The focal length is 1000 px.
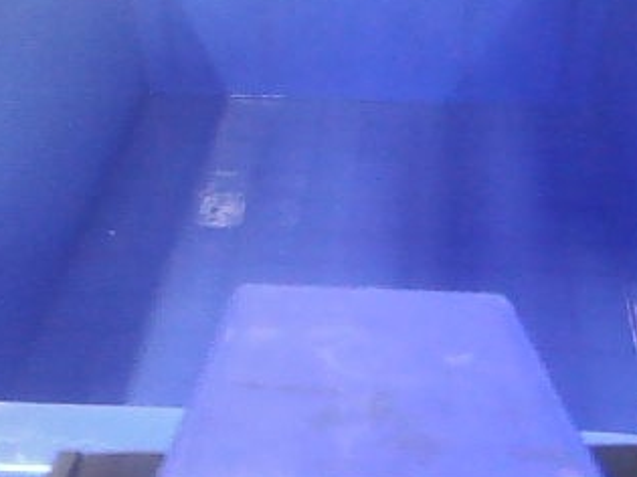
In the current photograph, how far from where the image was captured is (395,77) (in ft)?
2.230

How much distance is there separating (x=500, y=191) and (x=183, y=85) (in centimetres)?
23.5

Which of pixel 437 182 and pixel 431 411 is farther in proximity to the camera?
pixel 437 182

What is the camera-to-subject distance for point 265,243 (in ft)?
1.881

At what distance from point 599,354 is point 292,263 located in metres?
0.173

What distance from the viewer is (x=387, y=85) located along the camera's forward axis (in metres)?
0.683

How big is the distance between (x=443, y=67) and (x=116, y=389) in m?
0.318

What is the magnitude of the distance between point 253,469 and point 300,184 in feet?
1.770

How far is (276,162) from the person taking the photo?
2.084ft

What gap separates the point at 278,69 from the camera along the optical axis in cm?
68.5

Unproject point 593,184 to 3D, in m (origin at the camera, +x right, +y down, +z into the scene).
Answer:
(0.167, -0.033, 0.603)

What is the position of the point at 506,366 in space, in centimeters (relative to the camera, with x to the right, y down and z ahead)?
(1.9, 1.3, 9.9)

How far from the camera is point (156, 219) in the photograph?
1.949 ft

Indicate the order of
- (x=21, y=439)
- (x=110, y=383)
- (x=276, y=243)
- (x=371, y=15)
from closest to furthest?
(x=21, y=439) → (x=110, y=383) → (x=276, y=243) → (x=371, y=15)

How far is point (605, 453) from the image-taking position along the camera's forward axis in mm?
102

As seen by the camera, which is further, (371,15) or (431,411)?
(371,15)

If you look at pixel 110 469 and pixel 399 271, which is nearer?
pixel 110 469

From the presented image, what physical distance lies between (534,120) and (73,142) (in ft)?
0.974

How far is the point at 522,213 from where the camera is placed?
58.6 centimetres

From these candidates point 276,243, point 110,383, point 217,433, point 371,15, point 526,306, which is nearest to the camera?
point 217,433

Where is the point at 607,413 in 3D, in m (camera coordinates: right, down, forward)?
(0.135, 0.082, 0.462)

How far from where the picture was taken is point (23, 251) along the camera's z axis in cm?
50.3
